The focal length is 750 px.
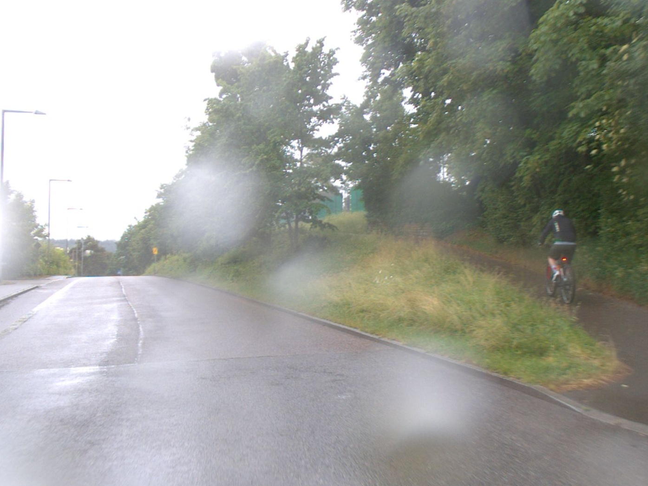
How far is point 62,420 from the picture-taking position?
22.7 ft

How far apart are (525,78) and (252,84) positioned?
14878 millimetres

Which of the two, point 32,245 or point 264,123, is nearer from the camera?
point 264,123

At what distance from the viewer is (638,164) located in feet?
46.2

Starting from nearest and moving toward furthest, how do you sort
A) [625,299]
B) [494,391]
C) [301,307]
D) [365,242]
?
[494,391]
[625,299]
[301,307]
[365,242]

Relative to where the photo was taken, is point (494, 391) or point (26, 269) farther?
point (26, 269)

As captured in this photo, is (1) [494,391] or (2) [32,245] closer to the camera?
(1) [494,391]

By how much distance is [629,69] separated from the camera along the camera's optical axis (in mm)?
11819

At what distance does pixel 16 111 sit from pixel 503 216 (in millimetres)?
25889

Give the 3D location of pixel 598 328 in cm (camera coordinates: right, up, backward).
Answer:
(396, -118, -1065)

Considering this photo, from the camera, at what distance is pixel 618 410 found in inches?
262

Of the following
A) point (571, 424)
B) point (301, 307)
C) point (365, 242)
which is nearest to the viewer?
point (571, 424)

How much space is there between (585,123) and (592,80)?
1546 mm

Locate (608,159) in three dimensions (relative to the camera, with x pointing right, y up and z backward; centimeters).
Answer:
(621, 175, -1612)

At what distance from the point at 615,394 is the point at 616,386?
1.27 meters

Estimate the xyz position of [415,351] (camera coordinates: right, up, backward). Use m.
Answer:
(1.31, -1.48, -10.71)

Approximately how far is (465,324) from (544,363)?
10.3 ft

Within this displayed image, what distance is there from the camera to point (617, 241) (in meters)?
15.9

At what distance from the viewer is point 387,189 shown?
36.5 metres

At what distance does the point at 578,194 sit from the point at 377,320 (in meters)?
7.71

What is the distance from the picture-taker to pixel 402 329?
12.3 m

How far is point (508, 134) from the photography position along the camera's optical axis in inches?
780

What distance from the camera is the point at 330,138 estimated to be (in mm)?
32710
